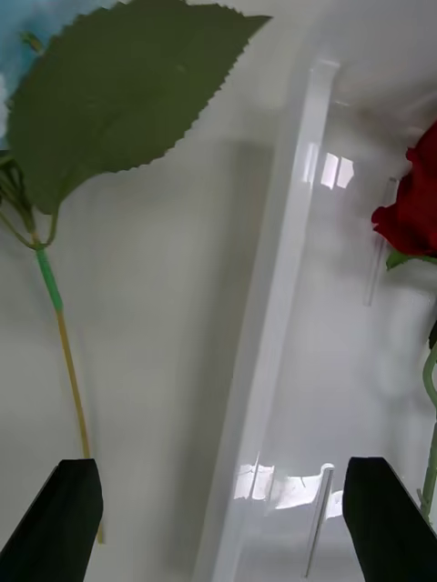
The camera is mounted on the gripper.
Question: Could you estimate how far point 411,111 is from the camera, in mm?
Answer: Approximately 180 millimetres.

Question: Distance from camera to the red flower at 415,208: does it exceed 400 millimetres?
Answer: No.

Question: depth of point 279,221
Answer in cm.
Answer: Approximately 16.5 centimetres.

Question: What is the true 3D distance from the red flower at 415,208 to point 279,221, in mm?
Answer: Approximately 69 millimetres.

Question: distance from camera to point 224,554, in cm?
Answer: Approximately 17.7 centimetres.

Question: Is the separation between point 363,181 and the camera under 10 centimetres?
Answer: No.

